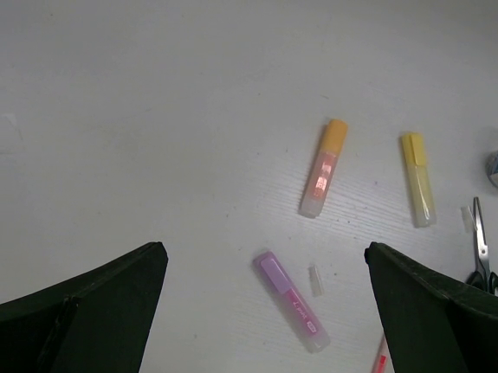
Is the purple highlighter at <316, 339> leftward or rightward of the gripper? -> Going by the photo, right.
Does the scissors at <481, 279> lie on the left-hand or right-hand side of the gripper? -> For the scissors at <481, 279>, it's right.
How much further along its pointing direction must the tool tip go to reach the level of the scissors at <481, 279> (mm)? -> 113 mm forward.
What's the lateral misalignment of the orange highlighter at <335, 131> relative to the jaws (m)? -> 0.072 m right.
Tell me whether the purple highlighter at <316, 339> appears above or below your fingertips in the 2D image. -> The purple highlighter at <316, 339> appears below the fingertips in the 2D image.
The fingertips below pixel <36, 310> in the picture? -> No.
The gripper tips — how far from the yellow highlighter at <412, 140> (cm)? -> Something like 33.2 cm.
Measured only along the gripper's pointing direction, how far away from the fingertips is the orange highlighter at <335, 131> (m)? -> That'd be 0.240 m.
